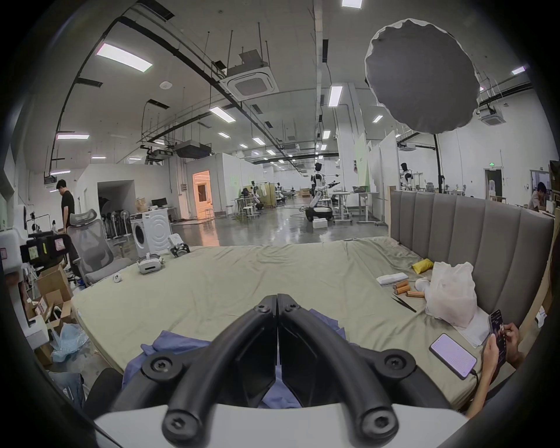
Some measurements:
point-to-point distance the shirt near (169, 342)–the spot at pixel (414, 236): 1.21 metres
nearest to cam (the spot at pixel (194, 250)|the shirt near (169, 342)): The shirt near (169, 342)
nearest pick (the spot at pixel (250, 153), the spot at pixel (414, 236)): The spot at pixel (414, 236)
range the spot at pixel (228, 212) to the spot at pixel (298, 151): 4.46 metres
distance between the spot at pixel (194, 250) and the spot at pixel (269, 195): 6.33 metres
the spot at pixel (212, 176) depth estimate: 6.98 metres
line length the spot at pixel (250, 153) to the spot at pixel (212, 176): 2.19 metres
